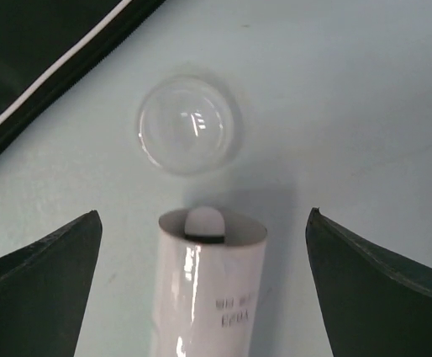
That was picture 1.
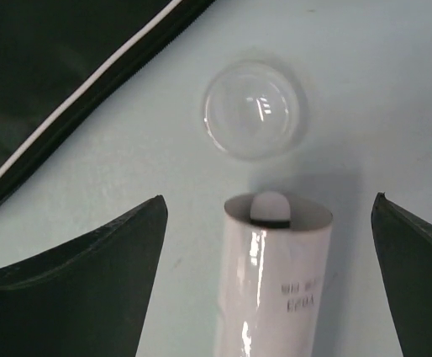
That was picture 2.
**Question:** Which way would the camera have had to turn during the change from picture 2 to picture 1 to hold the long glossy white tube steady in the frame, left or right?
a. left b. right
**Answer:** a

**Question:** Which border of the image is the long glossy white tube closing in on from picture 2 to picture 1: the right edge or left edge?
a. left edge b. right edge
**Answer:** a

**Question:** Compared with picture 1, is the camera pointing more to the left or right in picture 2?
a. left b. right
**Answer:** a

